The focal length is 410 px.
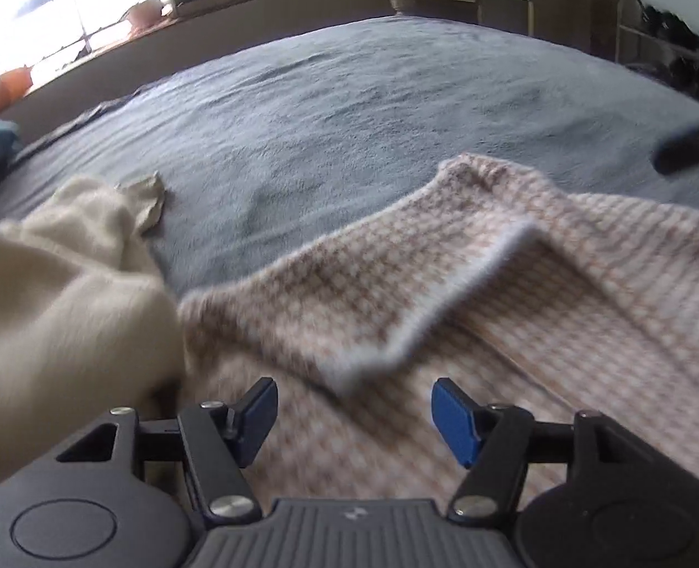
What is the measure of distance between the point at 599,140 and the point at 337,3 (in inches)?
67.95

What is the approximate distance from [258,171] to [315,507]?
0.367m

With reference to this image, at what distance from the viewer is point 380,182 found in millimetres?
336

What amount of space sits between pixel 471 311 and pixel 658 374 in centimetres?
10.9

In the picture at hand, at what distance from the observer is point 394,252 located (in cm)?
24.6

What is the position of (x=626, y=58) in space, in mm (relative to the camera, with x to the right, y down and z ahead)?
(1145, -940, 1225)

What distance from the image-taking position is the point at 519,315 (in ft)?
0.673

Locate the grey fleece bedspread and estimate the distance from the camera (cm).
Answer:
(351, 122), 43.6 cm

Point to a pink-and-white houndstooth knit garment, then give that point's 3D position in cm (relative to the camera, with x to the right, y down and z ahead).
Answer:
(545, 299), at (10.8, 0.9, 20.9)

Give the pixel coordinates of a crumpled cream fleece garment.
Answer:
[36, 299]

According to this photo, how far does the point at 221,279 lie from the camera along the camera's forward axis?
0.281 m

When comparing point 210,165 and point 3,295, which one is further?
point 210,165

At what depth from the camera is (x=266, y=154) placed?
0.410 metres

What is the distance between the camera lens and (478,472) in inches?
2.72

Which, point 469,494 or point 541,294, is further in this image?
point 541,294

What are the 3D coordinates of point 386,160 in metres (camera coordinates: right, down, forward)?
(0.034, -0.113, 0.362)

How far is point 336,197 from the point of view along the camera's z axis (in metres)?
0.330

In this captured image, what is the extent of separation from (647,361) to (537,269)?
0.277 feet

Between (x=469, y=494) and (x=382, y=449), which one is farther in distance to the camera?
(x=382, y=449)

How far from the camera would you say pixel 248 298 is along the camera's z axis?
0.233 meters
